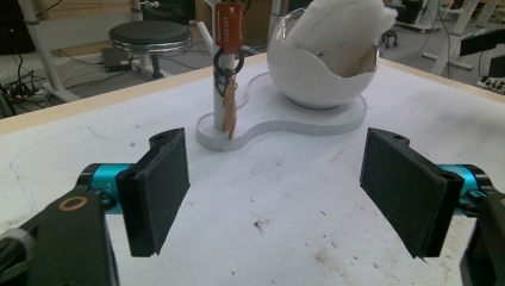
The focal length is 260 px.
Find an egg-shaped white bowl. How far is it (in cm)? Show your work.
Pixel: (318, 89)
Endpoints: (270, 41), (364, 88)
Size in the image = sqrt((364 - 270)^2 + (88 - 41)^2) = 105 px
Actual size ≈ 12.3 cm
Depth = focal length * actual size / size in the image = 260 * 12.3 / 105 = 30.5 cm
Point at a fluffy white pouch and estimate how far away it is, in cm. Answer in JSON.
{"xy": [338, 28], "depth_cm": 26.1}
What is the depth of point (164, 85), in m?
0.38
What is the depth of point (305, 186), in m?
0.24
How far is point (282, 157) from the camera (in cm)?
27.0
